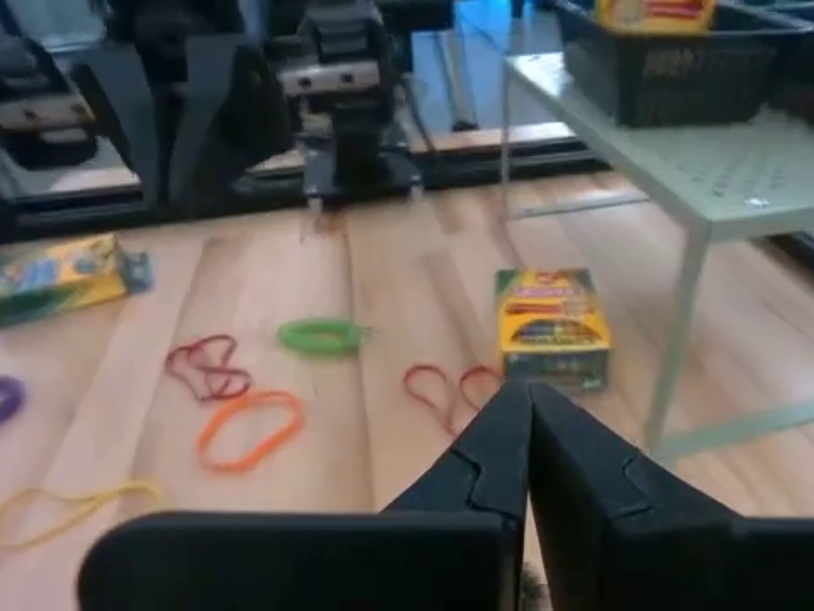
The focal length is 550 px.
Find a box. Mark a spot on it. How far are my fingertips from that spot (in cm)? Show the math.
Where the fingertips would meet: pixel (535, 403), depth: about 10.9 cm
Box: pixel (551, 323), depth: about 38.0 cm
Ahead = object depth - fingertip depth = 38.0 - 10.9 = 27.1 cm
Right of the fingertips: about 3.8 cm
Down from the fingertips: about -0.9 cm
Distance = sqrt(ahead^2 + right^2 + down^2) = sqrt(27.1^2 + 3.8^2 + (-0.9)^2) = 27.4 cm
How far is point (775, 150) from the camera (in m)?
0.295
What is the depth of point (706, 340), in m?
0.405
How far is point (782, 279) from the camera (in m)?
0.468
